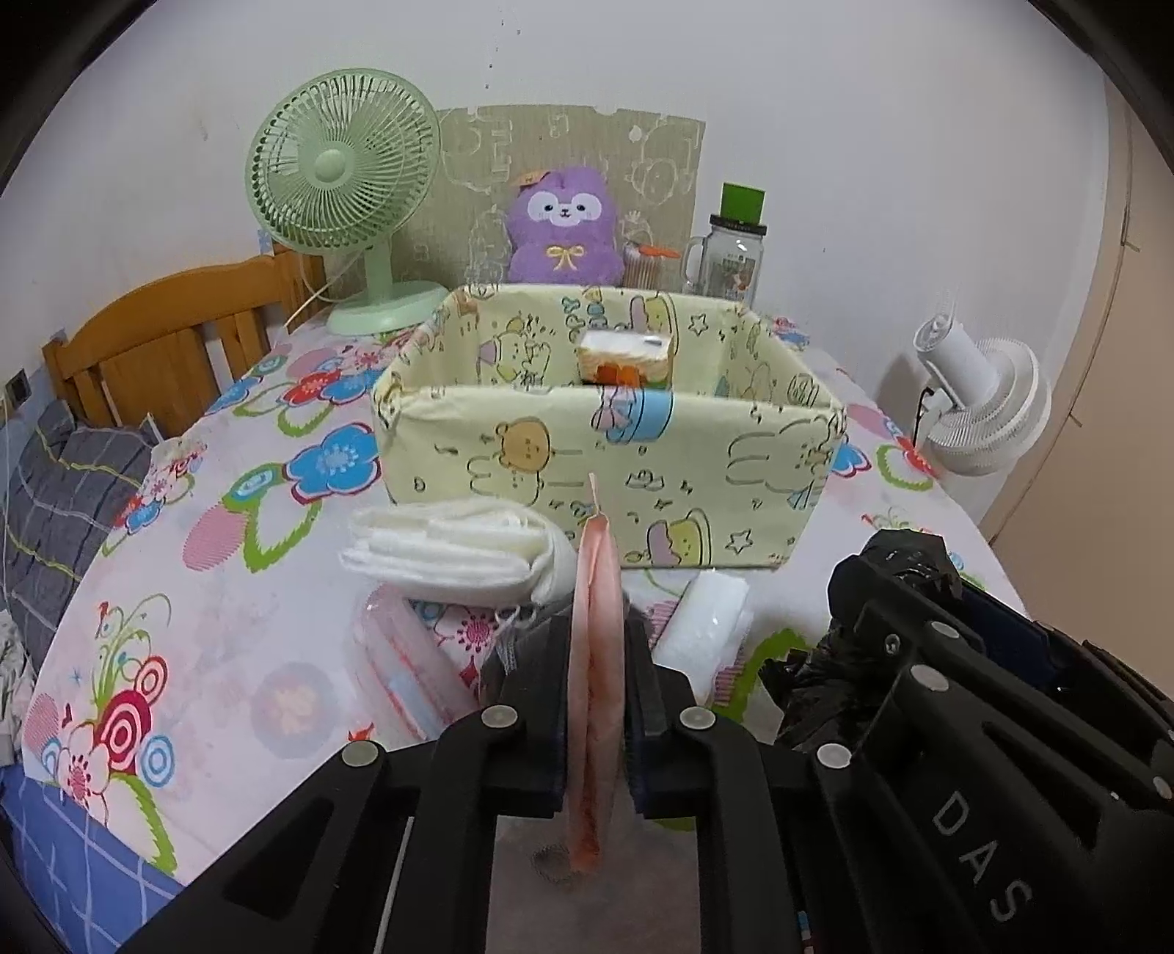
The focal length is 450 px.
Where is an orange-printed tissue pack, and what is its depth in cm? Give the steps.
Position in the image: (624, 357)
Opposite edges: (576, 355), (672, 362)
Apparent size = sqrt((672 - 576)^2 + (362 - 355)^2) = 96 px
Real size: about 5.4 cm
Depth = focal length * real size / apparent size = 450 * 5.4 / 96 = 25.3 cm
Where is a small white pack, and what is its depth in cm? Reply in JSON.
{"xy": [705, 617], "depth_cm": 18.8}
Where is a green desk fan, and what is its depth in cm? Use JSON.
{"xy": [345, 199], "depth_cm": 31.3}
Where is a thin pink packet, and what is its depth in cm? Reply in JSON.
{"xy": [596, 588], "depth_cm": 9.1}
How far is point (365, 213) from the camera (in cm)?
33.9
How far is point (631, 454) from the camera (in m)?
0.170
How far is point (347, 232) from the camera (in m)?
0.349
